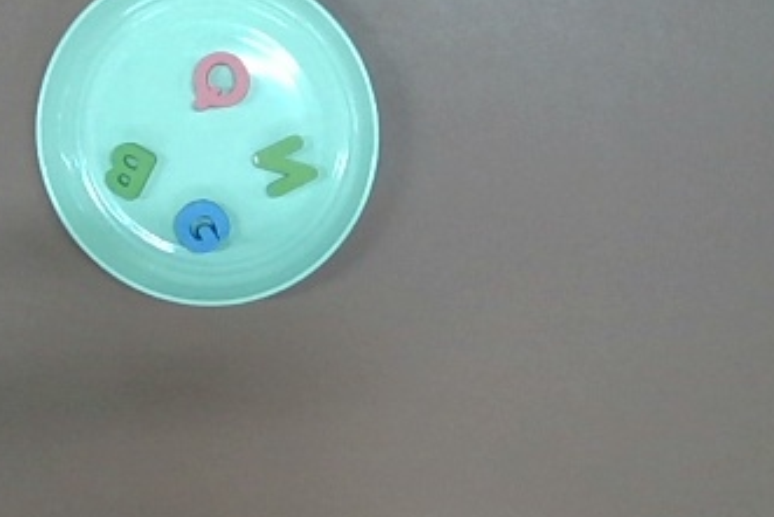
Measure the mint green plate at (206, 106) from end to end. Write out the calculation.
Actual span ≈ 19.6 cm
Edge pixels: (85, 10), (328, 253)
Apparent span = sqrt((328 - 85)^2 + (253 - 10)^2) = 344 px
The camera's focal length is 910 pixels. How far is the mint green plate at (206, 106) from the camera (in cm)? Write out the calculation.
Distance from the camera = focal length * actual span / apparent span = 910 * 19.6 / 344 = 51.8 cm
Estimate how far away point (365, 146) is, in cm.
52.9
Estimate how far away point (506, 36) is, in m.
0.534
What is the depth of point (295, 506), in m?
0.594
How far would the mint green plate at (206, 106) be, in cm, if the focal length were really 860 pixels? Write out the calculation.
Distance from the camera = focal length * actual span / apparent span = 860 * 19.6 / 344 = 49.0 cm
